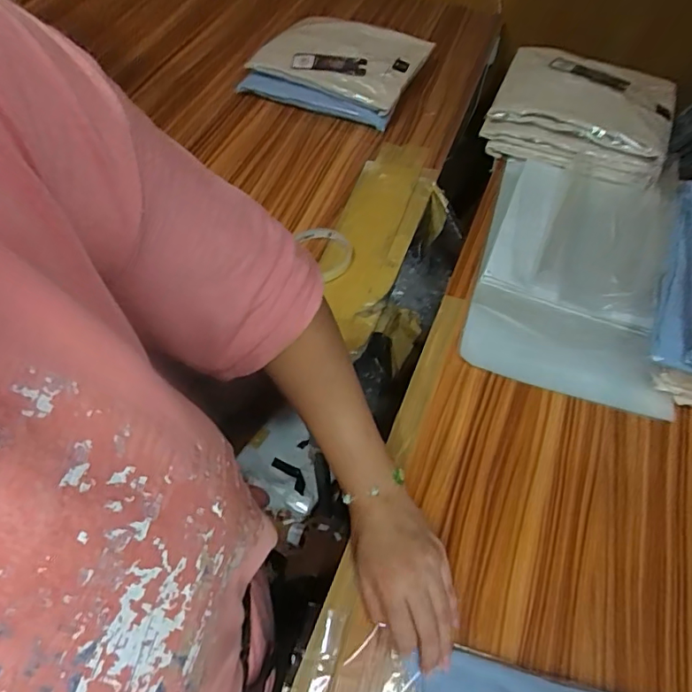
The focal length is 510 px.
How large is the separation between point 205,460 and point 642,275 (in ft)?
1.899

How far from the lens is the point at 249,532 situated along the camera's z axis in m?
0.237

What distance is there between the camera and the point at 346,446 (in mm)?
428

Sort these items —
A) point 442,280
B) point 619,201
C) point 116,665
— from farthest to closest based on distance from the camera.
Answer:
point 442,280 → point 619,201 → point 116,665

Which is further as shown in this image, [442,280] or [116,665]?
[442,280]

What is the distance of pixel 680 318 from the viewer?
50.7cm

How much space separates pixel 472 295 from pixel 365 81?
1.429 ft

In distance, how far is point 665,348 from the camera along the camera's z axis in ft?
1.655

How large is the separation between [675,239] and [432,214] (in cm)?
30.8

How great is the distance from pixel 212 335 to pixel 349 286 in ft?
1.088

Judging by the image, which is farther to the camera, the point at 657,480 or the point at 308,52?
the point at 308,52

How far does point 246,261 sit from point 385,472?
228 millimetres

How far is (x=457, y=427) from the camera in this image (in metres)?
0.533

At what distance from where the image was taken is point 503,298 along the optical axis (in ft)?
2.032

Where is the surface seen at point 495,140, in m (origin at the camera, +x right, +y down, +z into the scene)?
(0.228, -0.312, 0.778)

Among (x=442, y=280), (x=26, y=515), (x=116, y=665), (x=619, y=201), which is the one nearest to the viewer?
(x=26, y=515)

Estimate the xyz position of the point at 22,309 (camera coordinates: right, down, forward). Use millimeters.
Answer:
(-98, -11, 156)

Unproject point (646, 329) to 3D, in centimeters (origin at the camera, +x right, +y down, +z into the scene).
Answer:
(34.4, -1.9, 58.8)

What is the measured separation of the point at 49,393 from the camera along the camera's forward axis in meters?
0.161

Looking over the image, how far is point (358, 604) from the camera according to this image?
43.7 centimetres

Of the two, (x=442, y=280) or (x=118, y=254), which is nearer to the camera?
(x=118, y=254)

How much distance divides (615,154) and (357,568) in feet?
2.162

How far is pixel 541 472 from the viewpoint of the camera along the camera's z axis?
0.511m
